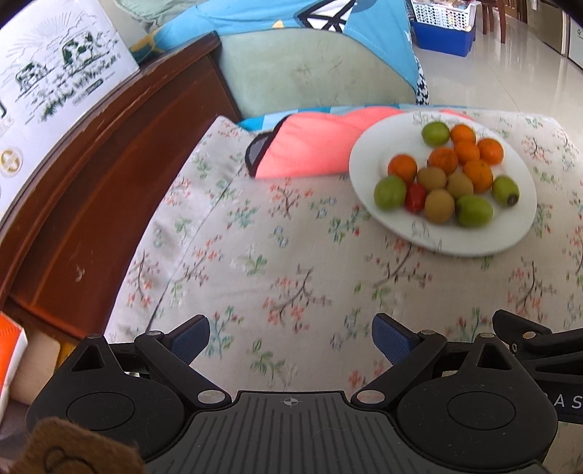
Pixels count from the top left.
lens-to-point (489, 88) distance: 84.8 centimetres
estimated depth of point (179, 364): 7.4 centimetres
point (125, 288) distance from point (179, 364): 22.9 centimetres
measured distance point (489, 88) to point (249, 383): 145.1 centimetres
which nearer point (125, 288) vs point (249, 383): point (249, 383)
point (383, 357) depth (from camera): 17.8 centimetres
